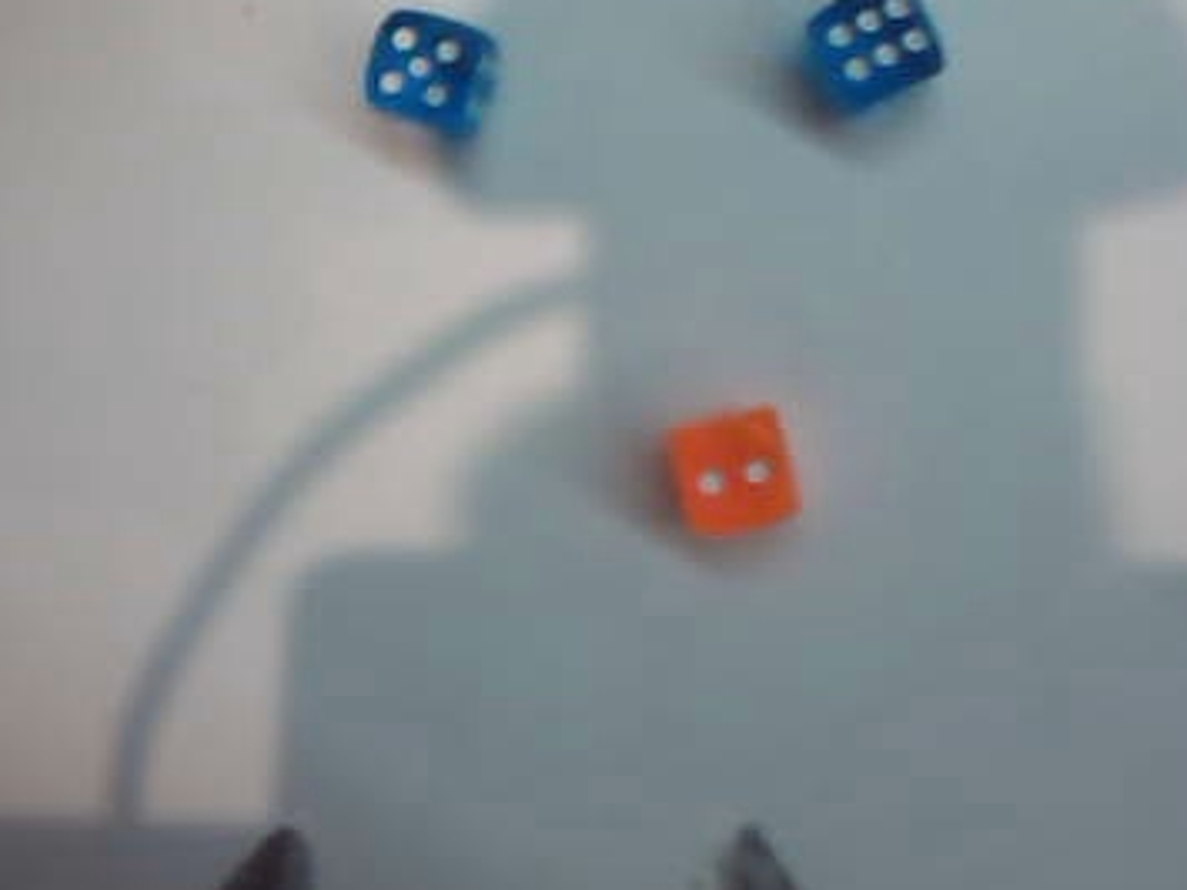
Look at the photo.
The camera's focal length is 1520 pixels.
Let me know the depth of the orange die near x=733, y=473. 159 mm.
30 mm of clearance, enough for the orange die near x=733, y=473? Yep.
